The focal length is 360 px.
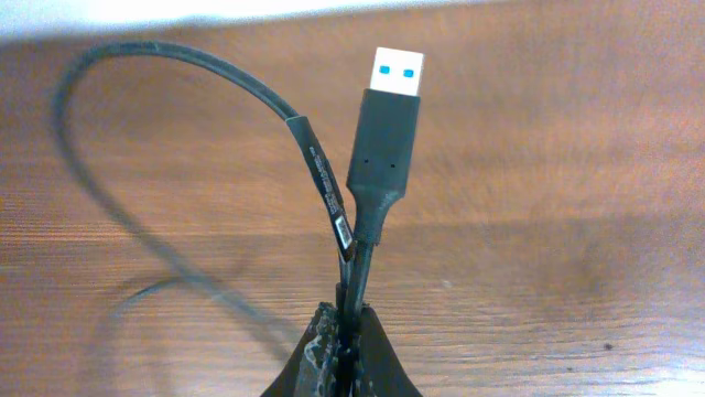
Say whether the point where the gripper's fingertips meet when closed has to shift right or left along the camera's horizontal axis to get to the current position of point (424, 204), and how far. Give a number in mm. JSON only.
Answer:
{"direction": "right", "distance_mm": 47}

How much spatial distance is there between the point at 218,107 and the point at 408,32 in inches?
5.46

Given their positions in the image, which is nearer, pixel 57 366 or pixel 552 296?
pixel 552 296

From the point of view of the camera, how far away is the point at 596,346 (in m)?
0.214

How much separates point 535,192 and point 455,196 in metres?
0.050

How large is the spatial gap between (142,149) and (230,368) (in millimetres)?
162

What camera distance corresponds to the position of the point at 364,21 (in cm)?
24.2

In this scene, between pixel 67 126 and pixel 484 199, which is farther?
pixel 67 126

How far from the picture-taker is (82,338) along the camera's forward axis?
0.801 feet

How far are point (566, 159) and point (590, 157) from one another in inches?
0.58

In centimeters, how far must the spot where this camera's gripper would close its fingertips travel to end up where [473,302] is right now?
15.1

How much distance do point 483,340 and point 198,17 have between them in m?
0.288

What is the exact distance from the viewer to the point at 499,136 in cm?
22.8

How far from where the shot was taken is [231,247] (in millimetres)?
239

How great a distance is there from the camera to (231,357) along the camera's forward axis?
0.234 m

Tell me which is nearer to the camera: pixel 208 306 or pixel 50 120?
pixel 208 306

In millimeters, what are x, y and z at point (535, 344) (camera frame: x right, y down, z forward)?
(112, 89, 217)

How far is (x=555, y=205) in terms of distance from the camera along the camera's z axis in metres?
0.222

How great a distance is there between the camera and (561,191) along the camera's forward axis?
0.729 feet

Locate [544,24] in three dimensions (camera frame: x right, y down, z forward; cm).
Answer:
(12.5, -11.3, 23.1)

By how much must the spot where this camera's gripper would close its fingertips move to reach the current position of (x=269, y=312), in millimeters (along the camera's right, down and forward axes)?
(-54, 40, 138)

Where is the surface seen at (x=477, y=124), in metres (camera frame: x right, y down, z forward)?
(0.080, -0.048, 0.230)

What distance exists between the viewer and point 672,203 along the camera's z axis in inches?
8.49

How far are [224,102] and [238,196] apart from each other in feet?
0.220

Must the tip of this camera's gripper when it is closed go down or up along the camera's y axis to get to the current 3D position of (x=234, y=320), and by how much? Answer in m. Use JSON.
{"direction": "down", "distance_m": 0.046}
